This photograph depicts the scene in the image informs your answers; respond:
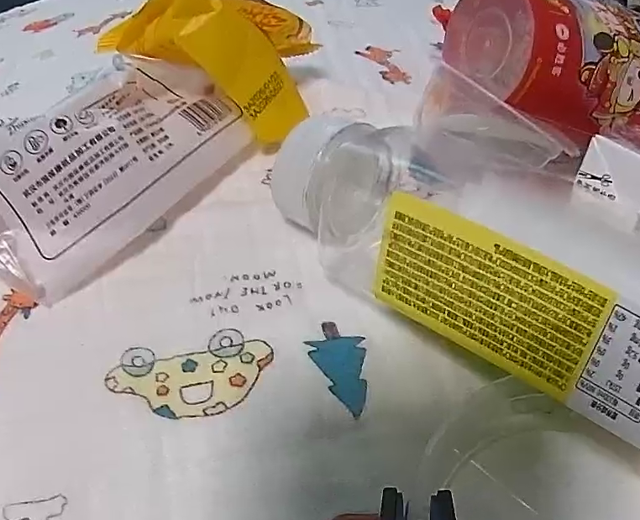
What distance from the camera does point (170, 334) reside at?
0.505ft

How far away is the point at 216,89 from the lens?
20.3 cm

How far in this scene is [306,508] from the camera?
11.8 centimetres

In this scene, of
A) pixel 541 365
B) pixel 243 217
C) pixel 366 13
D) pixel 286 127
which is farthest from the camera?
pixel 366 13

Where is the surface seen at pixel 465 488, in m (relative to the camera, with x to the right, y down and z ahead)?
(0.038, 0.059, 0.122)

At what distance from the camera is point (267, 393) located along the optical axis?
14.1cm

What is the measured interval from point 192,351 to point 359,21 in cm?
27.4

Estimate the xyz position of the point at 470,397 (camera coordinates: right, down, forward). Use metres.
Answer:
(0.043, 0.039, 0.141)

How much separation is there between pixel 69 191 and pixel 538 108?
159 mm

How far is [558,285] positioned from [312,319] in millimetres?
77

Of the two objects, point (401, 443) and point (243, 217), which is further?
point (243, 217)

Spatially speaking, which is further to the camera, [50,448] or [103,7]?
[103,7]

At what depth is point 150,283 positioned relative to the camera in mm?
168

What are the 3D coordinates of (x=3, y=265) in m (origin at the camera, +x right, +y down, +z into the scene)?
(-0.108, -0.005, 0.153)

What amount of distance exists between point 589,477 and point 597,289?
0.06 m

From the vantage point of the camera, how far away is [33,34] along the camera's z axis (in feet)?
1.13

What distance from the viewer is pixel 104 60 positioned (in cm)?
29.2

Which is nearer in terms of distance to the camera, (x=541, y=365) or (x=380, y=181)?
(x=541, y=365)

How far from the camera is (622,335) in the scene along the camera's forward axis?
0.323 feet

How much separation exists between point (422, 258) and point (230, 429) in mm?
68

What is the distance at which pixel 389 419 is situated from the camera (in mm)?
136

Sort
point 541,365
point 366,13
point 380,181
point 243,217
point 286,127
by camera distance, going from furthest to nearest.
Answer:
point 366,13 > point 286,127 > point 243,217 > point 380,181 > point 541,365

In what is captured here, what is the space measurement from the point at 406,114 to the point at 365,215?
0.400 ft
